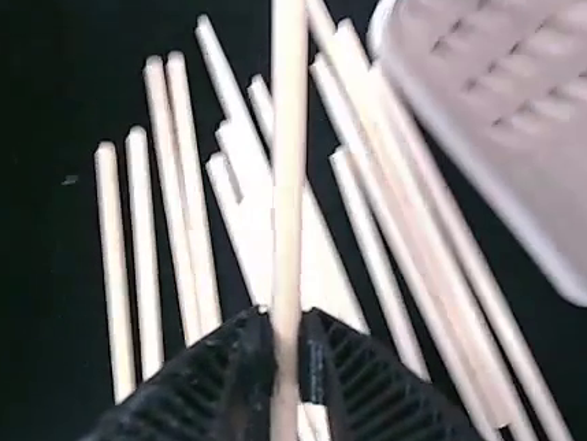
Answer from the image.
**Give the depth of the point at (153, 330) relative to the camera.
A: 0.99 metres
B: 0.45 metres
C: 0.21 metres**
C

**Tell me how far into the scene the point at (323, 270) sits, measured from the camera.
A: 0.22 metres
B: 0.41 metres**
A

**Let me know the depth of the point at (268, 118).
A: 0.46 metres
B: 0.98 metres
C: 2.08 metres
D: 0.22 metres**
D

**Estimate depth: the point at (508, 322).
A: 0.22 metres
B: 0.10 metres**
A

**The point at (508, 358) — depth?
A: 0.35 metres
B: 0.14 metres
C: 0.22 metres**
C

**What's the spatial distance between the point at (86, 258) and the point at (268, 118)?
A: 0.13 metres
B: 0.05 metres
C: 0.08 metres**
C

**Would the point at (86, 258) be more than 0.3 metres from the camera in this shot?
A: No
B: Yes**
A

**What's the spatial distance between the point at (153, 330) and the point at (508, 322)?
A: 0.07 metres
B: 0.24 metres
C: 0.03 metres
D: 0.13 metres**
D

